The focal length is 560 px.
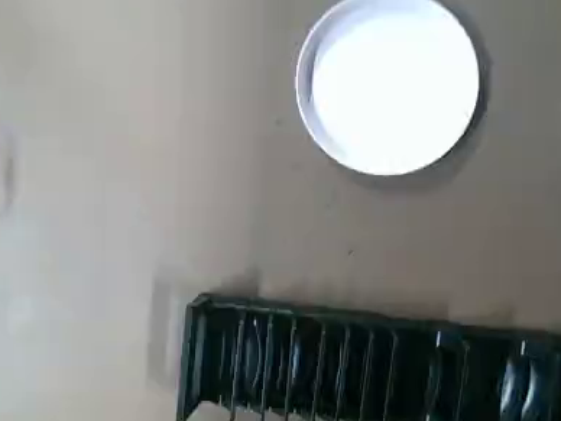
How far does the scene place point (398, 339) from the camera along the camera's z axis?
562 millimetres

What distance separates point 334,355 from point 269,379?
72mm

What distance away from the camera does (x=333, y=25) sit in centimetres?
59.4

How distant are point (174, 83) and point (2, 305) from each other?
0.313 m

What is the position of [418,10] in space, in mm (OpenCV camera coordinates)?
(141, -203, 583)

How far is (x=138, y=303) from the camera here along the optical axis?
61.4cm

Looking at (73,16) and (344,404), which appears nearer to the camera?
(344,404)

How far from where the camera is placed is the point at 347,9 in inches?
23.20

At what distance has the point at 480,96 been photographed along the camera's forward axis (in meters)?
0.587

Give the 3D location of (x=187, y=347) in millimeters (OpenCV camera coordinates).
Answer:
(-93, 138, 555)

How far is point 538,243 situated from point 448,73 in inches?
7.97

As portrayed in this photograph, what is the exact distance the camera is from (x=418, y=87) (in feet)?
1.932

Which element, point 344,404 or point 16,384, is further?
point 16,384

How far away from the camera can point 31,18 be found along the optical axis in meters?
0.617

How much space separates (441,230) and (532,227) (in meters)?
0.096

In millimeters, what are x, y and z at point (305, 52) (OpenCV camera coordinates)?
(27, -162, 589)

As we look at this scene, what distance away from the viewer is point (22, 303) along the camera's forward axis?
0.622 metres

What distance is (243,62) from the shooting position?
1.982 ft

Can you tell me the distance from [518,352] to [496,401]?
0.195 feet

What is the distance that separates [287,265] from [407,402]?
0.192 meters

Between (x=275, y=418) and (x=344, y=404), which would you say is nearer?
(x=344, y=404)
